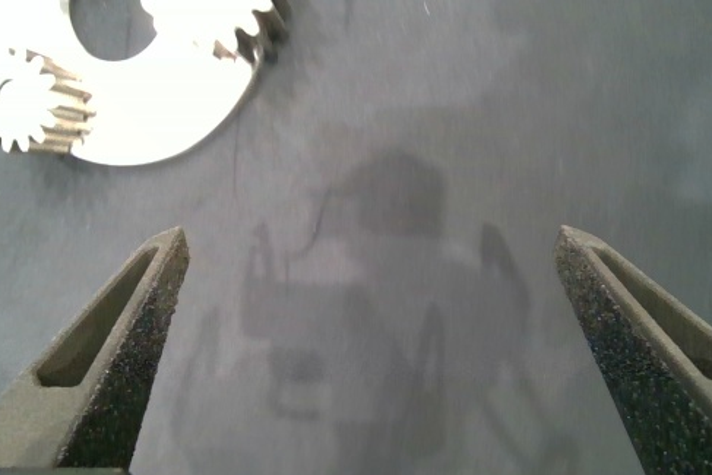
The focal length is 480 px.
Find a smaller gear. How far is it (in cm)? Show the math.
Pixel: (29, 97)
Edge pixels: (27, 151), (29, 52)
Apparent span = √((29 − 27)² + (151 − 52)²) = 99 px
True span ≈ 3.9 cm
Distance = focal length × true span / apparent span = 480 × 3.9 / 99 = 18.9 cm
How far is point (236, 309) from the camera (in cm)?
23.0
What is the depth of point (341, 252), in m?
0.220
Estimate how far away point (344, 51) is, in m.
0.205
